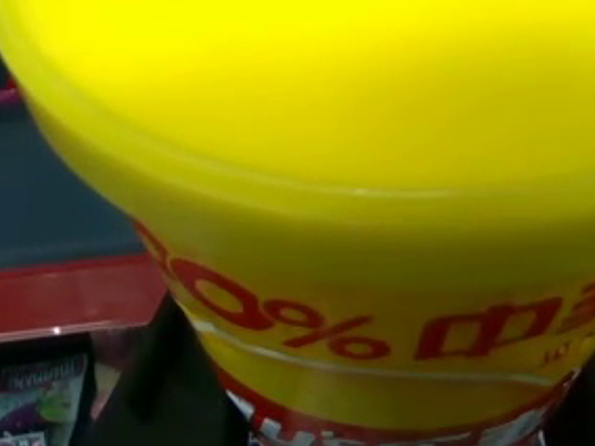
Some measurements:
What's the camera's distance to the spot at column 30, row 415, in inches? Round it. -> Roughly 30 in.
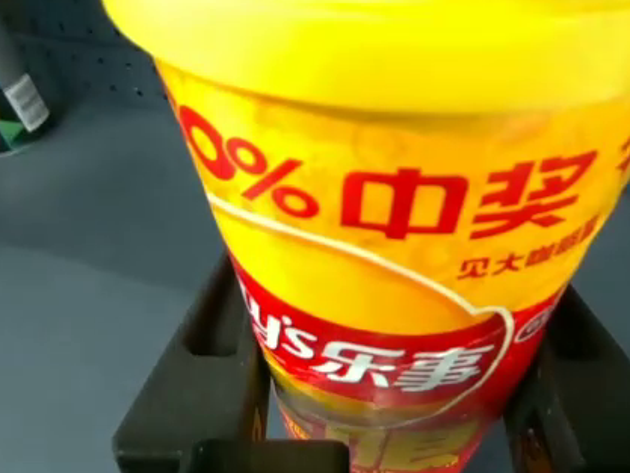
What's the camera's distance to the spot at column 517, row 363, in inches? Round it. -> Roughly 3 in.
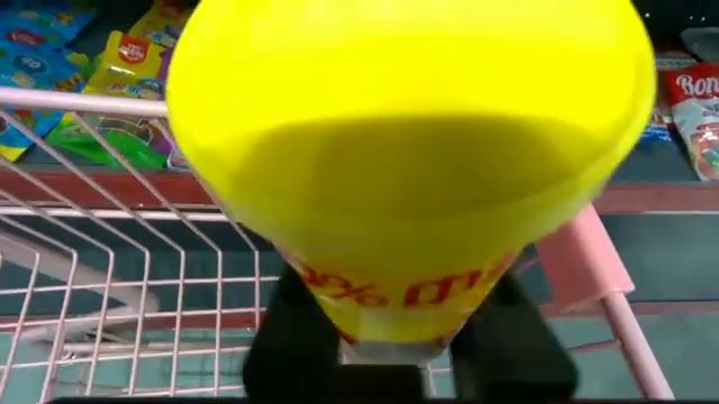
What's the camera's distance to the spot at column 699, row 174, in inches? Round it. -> Roughly 18 in.
